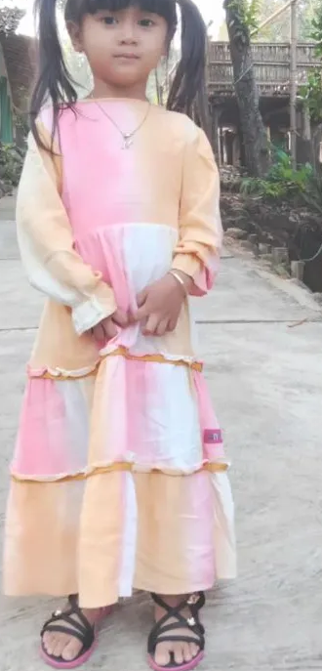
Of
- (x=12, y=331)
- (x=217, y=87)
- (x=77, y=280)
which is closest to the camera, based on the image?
(x=77, y=280)

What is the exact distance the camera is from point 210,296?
5.28 metres

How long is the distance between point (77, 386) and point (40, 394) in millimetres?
75

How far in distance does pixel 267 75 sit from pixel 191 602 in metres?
14.6

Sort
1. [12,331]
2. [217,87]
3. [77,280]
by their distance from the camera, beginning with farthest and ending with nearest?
[217,87] > [12,331] > [77,280]

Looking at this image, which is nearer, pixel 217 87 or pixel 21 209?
pixel 21 209

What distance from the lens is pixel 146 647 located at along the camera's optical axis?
154 cm

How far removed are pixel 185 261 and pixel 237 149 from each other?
20.3 meters

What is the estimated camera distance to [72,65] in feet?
5.22

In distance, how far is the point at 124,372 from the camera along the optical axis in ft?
4.80

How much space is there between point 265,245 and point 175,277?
6.97 meters

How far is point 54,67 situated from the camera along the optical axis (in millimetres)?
1549

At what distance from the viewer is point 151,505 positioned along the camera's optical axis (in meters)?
1.52

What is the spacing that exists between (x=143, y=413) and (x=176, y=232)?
361 mm

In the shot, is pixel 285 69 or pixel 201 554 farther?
pixel 285 69

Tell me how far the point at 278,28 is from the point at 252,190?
38.8ft

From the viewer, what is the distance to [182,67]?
1.61 meters

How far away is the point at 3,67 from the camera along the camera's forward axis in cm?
1966

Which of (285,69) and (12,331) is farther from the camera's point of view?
(285,69)

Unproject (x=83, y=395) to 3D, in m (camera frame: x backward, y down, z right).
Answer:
(-1.52, 0.12, -0.15)

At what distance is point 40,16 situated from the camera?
1.51 m

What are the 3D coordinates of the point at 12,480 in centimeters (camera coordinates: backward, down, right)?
(-158, 29, -30)

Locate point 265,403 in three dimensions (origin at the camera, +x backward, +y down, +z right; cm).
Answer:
(-306, 27, 41)
